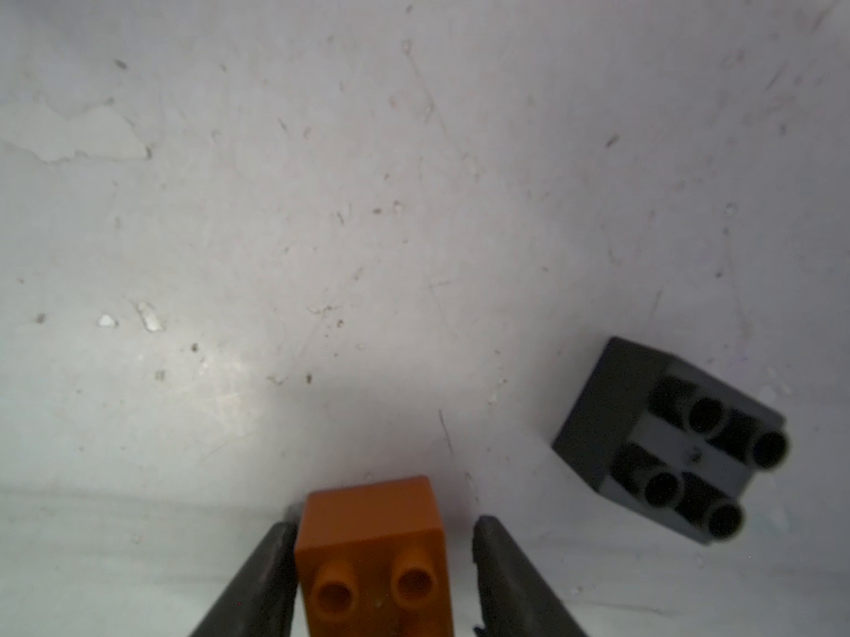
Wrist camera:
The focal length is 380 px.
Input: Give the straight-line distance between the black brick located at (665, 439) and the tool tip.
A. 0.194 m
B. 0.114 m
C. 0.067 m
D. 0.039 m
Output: C. 0.067 m
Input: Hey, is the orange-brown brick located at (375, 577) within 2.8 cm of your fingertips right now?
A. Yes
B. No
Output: A. Yes
